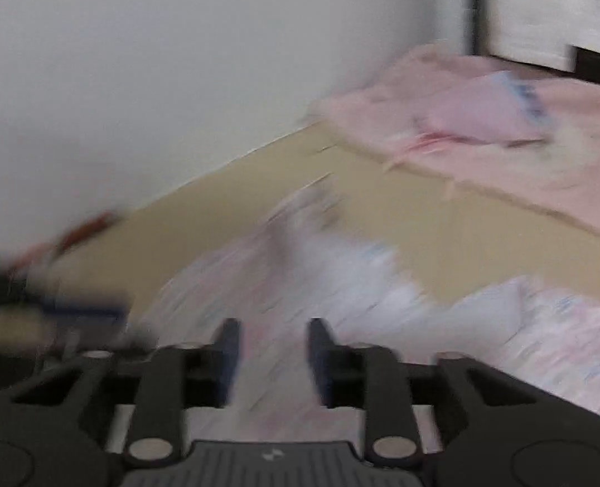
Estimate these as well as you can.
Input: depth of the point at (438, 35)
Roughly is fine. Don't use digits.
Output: Seventy centimetres.
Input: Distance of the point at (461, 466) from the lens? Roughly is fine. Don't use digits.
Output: Five centimetres.
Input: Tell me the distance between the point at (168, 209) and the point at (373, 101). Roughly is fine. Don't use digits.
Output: Thirty-one centimetres.
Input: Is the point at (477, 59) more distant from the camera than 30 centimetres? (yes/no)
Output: Yes.
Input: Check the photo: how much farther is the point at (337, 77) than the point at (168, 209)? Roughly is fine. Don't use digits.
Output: Fourteen centimetres.
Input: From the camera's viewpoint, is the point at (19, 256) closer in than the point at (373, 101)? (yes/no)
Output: Yes.
